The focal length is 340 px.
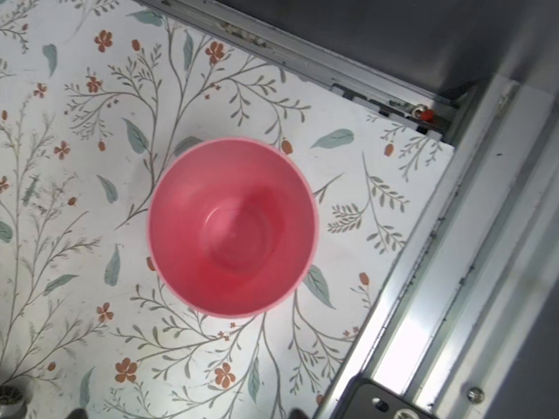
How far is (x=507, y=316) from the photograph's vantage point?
10.53 inches

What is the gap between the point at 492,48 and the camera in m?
0.263

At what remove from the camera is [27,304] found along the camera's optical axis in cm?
23.3

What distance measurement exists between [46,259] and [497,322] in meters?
0.332

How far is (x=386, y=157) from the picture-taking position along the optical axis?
0.272 metres

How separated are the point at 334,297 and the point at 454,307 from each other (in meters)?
0.077

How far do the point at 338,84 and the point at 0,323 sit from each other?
1.096ft

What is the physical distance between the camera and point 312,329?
0.833ft

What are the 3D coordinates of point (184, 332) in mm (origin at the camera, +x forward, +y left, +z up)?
(244, 73, -89)

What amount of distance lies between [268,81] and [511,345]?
9.30 inches

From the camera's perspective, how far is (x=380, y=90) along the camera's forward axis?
32.7 centimetres

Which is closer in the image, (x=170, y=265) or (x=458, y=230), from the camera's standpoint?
(x=170, y=265)

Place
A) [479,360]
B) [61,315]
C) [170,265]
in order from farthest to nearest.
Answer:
[479,360], [61,315], [170,265]

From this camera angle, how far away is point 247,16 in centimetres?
32.1

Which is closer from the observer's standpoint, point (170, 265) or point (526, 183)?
point (170, 265)

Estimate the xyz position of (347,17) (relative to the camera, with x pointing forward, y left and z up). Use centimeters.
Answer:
(28.1, -4.5, 13.1)

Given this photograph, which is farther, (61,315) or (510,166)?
(510,166)

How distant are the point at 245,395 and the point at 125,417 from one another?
9.6 cm

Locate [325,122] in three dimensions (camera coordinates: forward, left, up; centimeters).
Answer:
(27.1, -2.9, 5.9)

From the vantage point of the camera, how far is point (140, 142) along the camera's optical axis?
257mm

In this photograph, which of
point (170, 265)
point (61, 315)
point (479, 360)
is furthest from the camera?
point (479, 360)

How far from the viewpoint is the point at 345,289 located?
0.260 m

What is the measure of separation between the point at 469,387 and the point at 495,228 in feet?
0.333
